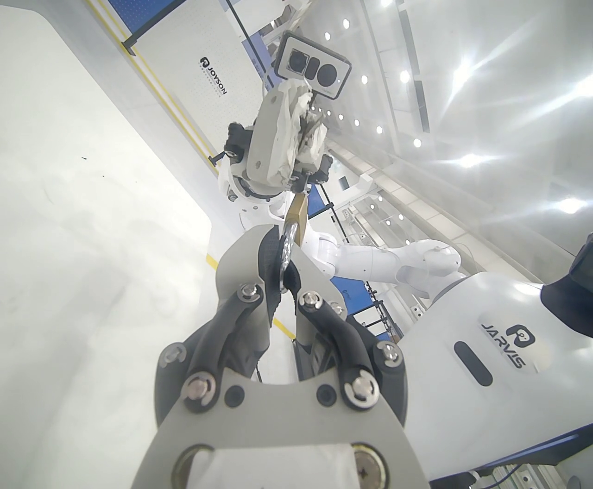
I'd like the distance from the camera to the spot at (225, 110). Roughly is fine.
It's 8 feet away.
Okay, the spot at (152, 166) versus the spot at (376, 193): which one's closer to the camera?
Closer: the spot at (152, 166)
What's the camera-distance offset of the spot at (114, 79) beyond the spot at (237, 363)? Roughly is fine.
Roughly 5 feet.
depth of the spot at (465, 141)
Roughly is fine.
The depth is 13 feet.
